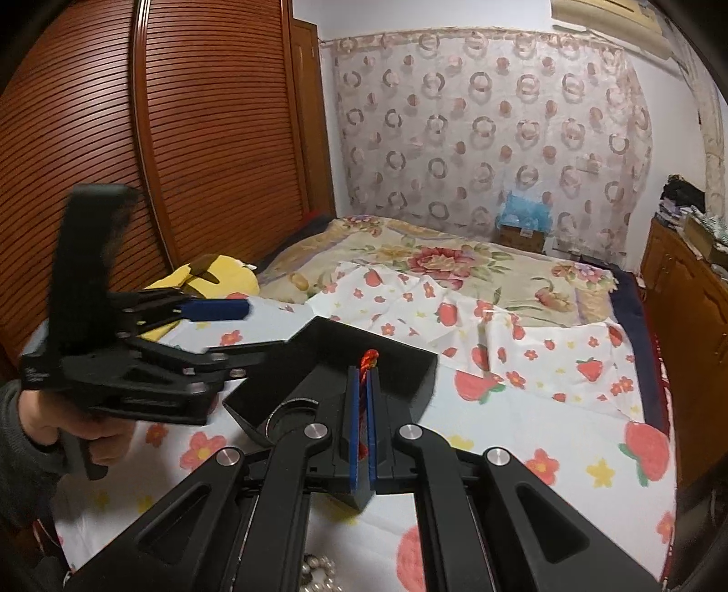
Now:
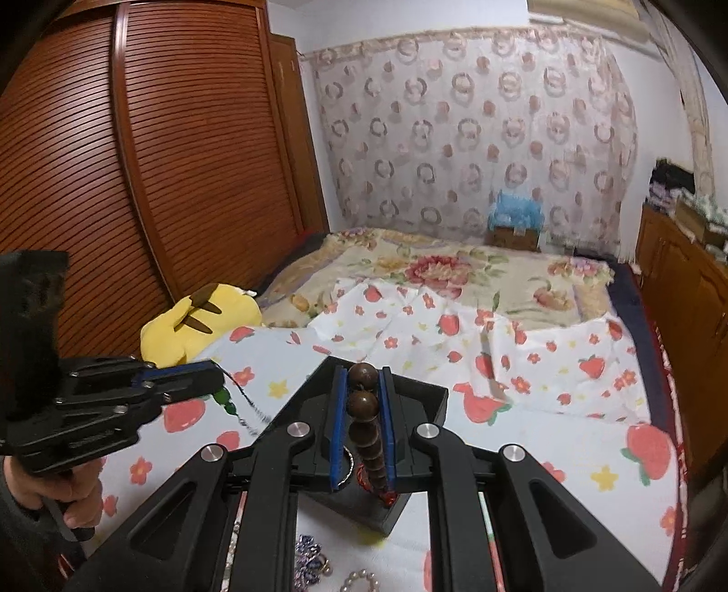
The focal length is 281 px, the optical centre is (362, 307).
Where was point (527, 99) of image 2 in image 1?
[543, 104]
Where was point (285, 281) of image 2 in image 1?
[286, 260]
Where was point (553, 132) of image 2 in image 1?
[567, 138]
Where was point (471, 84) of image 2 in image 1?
[489, 83]
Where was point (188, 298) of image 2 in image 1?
[187, 266]
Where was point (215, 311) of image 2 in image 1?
[212, 281]
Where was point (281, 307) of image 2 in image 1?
[280, 284]
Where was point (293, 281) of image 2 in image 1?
[294, 260]
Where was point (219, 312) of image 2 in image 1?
[217, 282]
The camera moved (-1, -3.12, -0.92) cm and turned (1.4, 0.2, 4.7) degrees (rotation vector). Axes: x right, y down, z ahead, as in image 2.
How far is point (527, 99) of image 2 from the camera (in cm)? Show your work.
In image 1: (543, 104)
Lens distortion: too large to triangulate
Depth ≈ 116.5 cm
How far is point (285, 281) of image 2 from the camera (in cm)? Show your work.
In image 1: (286, 260)
Lens distortion: small
Corrected for the turn = (286, 260) rotated by (-1.4, -0.2, -4.7) degrees = (282, 273)
Parallax in y = 273 - 281 = -8 px, too small to triangulate
Depth ≈ 106.7 cm
